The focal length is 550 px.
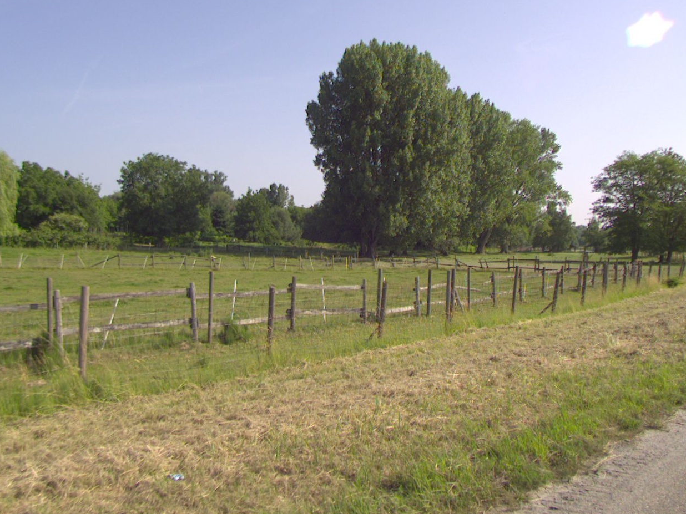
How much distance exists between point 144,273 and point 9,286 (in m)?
13.3

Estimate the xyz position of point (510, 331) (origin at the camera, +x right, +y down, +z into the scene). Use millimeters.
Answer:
(3538, 1536, 12100)

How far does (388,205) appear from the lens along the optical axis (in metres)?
77.5

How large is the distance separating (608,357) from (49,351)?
8.86 m

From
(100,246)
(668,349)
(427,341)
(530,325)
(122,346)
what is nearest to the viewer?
(668,349)

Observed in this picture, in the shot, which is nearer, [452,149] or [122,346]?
[122,346]

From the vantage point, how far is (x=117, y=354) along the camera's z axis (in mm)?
10175

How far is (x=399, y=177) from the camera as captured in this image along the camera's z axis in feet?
256

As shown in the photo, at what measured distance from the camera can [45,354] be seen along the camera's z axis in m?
9.09

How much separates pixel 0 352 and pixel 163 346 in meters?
3.03

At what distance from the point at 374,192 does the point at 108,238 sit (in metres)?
38.2

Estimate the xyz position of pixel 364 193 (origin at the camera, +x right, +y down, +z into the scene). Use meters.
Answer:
(2.92, -8.71, 79.32)

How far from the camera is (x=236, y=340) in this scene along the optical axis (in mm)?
12146

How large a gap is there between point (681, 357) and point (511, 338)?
3395 millimetres

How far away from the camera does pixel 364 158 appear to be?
78.1 meters

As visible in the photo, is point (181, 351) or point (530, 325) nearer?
point (181, 351)

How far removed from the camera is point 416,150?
7839cm

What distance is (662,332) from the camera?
10308 millimetres

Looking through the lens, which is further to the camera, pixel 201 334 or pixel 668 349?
pixel 201 334

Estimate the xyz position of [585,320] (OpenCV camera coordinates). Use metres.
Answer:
(5.81, 1.48, 13.88)

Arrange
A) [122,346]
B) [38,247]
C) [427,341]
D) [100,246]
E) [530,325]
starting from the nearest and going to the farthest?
[122,346], [427,341], [530,325], [38,247], [100,246]

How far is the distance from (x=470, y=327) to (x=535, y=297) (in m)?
14.0

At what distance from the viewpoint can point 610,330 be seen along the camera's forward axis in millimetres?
11314
